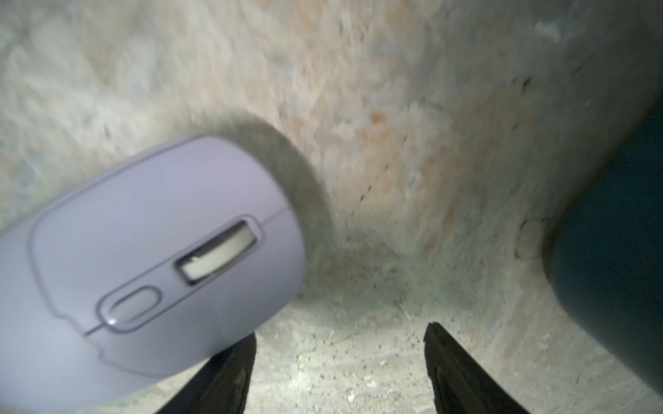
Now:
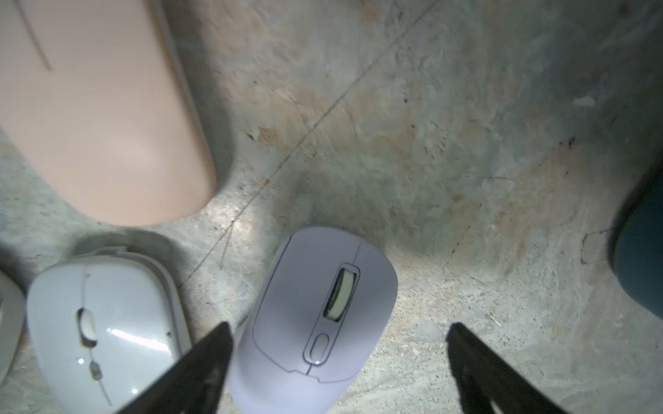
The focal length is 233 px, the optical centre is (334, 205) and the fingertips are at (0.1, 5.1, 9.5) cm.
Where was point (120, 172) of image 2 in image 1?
out of view
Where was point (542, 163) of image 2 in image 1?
[488, 102]
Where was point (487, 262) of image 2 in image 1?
[404, 225]
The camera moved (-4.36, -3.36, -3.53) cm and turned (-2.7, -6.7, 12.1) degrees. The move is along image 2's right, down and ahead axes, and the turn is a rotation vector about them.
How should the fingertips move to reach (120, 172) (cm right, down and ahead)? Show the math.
Match in image 1: out of view, so can't triangulate
Depth by eye ≈ 8.1 cm
Right of the camera = (x − centre x) × depth / focal length = (120 − 334) × 8.1 / 233 = -7.4 cm
Down from the camera = (y − centre y) × depth / focal length = (172 − 205) × 8.1 / 233 = -1.1 cm
From the fingertips = (right, down, depth) − fingertips = (-7.4, -1.1, 8.1) − (0.1, 5.1, 9.5) = (-7.5, -6.2, -1.4) cm
Is that point where the fingertips would close? no
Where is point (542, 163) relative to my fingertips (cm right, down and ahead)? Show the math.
Match in image 1: (488, 102)
Lens distortion: small
Without the rotation = (488, 102) rotated by (2.7, 6.7, -12.1) degrees = (505, 42)
Disparity in y = 42 − 163 = -121 px
Pixels from centre = 42 − 205 = -163 px
Depth = (focal length × move down − pixels from centre × move ahead) / disparity = (233 × (-3.36) − (-163) × (-3.53)) / (-121) = (-782.88 − 575.39) / (-121) = -1358.27 / (-121) = 11.2 cm
Right of the camera = (x − centre x) × depth / focal length = (542 − 334) × 11.2 / 233 = 10.0 cm
Down from the camera = (y − centre y) × depth / focal length = (163 − 205) × 11.2 / 233 = -2.0 cm
From the fingertips = (right, down, depth) − fingertips = (10.0, -2.0, 11.2) − (0.1, 5.1, 9.5) = (9.9, -7.1, 1.7) cm
Is that point where the fingertips would close? no
